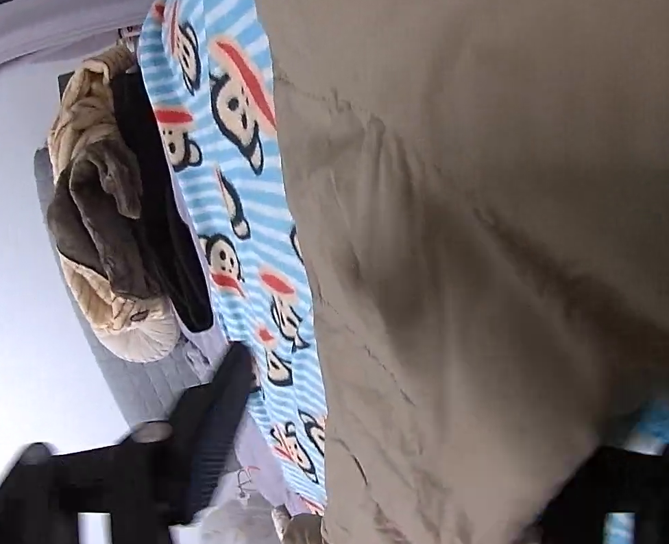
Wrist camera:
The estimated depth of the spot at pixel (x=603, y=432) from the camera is 0.07 metres.
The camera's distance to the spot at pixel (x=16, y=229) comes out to 1.39 metres.
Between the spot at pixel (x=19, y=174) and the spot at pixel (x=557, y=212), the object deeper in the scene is the spot at pixel (x=19, y=174).
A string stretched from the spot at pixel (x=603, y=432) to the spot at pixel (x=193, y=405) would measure 0.08 metres.
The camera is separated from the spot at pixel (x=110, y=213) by 0.60 metres.
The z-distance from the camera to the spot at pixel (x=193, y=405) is 0.08 metres.
